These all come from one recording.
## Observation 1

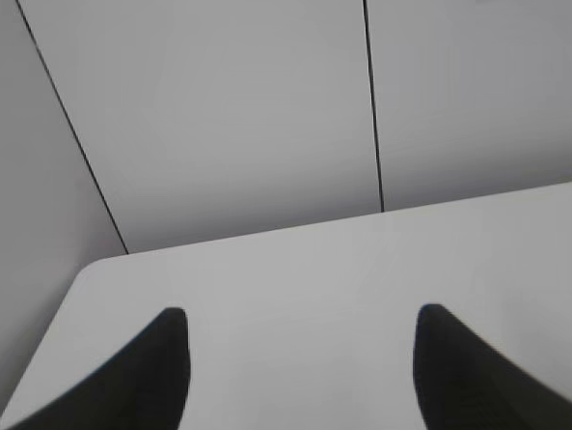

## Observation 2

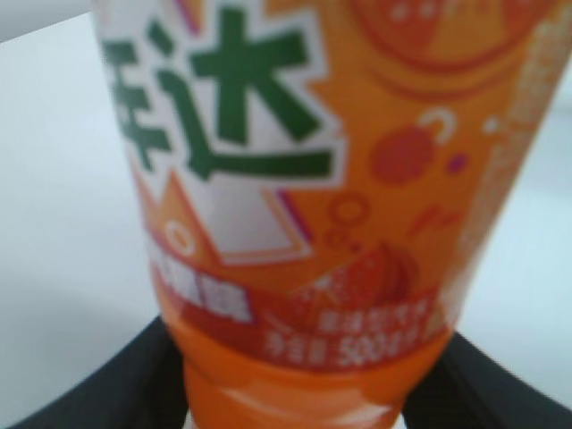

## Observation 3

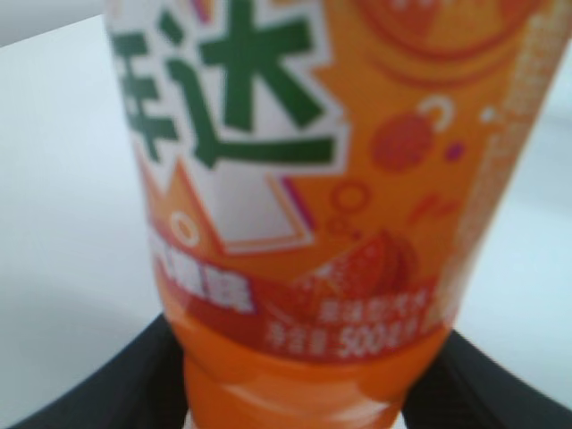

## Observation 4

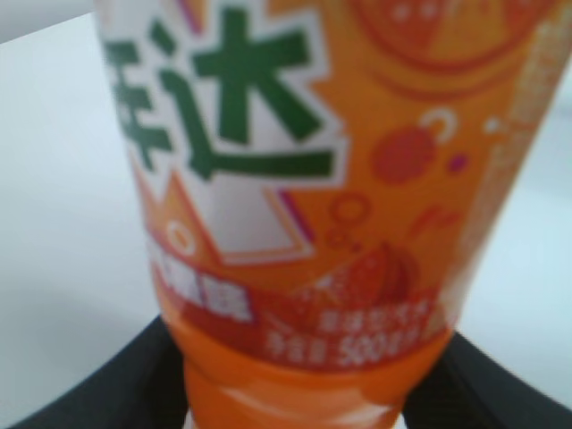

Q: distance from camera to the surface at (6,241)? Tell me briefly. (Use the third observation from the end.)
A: 211 mm or so.
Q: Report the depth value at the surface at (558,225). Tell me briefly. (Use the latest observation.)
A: Estimated at 232 mm.
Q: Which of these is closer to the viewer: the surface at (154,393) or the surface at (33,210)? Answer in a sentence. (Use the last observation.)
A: It's the surface at (154,393).
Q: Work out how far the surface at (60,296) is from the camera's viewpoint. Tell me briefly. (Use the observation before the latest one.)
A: 189 mm, roughly.
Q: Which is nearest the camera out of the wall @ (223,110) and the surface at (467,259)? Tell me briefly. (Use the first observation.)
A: The surface at (467,259), by the look of it.
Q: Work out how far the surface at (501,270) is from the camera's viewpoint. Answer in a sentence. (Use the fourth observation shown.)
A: It's about 207 mm away.
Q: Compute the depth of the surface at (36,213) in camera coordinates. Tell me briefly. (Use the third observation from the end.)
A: Roughly 228 mm from the viewpoint.
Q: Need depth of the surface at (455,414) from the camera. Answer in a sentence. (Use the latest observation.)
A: I'd say 80 mm.
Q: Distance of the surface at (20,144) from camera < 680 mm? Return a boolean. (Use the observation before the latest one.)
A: true
